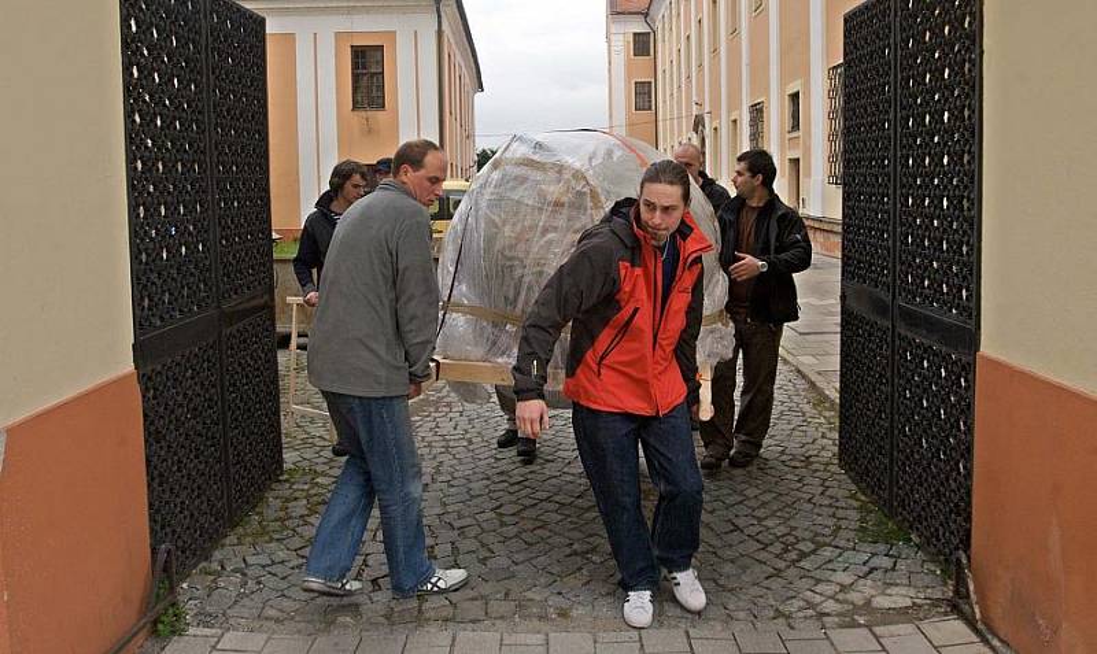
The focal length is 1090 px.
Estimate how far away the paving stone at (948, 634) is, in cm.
429.7
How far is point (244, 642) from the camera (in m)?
4.31
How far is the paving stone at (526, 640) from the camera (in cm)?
432.0
